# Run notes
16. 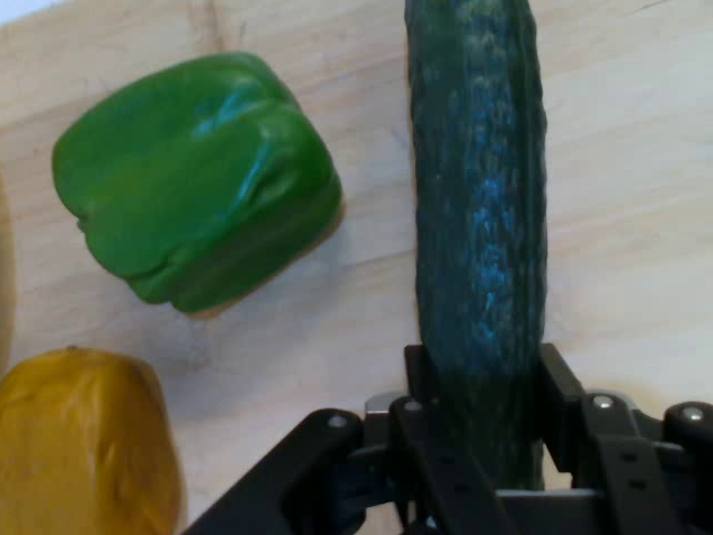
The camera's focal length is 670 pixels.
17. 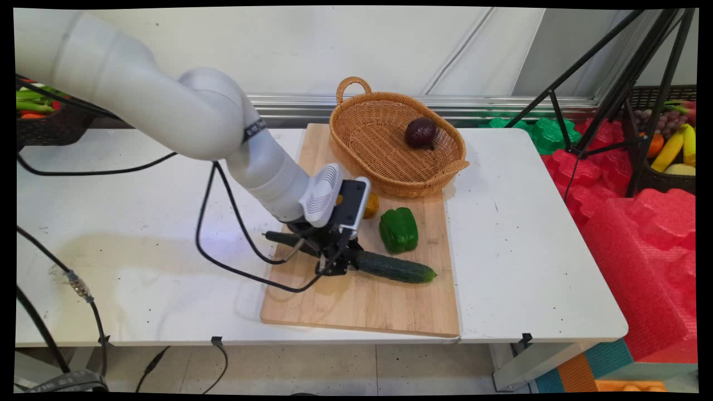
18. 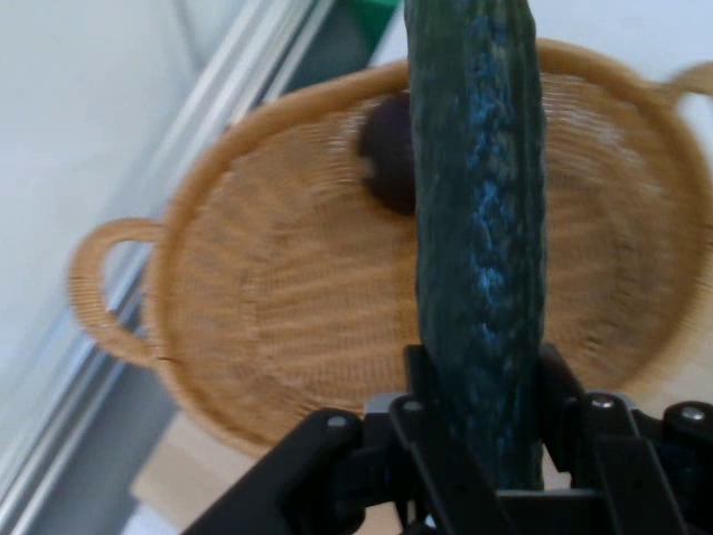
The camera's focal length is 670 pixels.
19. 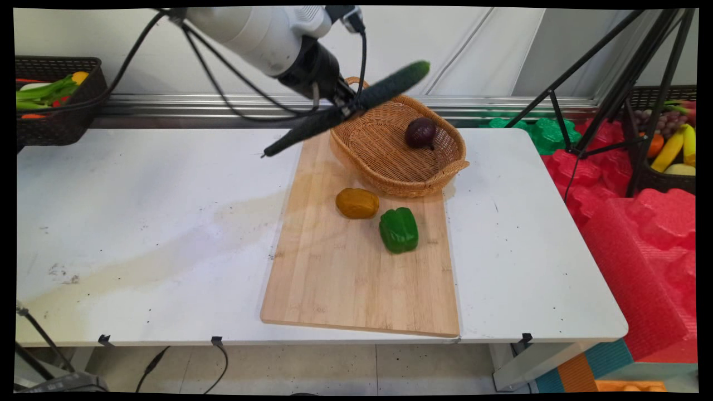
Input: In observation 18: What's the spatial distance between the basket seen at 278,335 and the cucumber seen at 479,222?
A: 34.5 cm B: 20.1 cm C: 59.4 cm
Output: A
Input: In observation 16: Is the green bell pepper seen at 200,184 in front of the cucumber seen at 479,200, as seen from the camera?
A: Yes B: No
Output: B
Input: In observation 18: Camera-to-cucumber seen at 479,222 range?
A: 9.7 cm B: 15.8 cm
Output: B
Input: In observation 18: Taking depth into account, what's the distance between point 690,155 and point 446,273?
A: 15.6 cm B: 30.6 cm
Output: B
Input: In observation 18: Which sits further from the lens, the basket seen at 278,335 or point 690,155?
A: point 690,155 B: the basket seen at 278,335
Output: B
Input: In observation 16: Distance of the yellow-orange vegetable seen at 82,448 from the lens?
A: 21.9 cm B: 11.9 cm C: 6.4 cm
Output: A
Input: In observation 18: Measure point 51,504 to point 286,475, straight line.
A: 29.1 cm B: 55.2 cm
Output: B
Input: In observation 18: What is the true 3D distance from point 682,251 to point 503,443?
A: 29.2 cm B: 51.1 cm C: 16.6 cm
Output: A
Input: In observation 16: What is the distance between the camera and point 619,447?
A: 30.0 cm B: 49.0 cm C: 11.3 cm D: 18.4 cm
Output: C
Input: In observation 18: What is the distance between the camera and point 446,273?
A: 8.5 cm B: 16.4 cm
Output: B
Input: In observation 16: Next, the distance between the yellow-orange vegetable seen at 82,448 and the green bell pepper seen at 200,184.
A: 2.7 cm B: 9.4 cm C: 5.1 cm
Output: B
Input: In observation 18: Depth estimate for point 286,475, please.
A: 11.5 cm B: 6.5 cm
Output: A
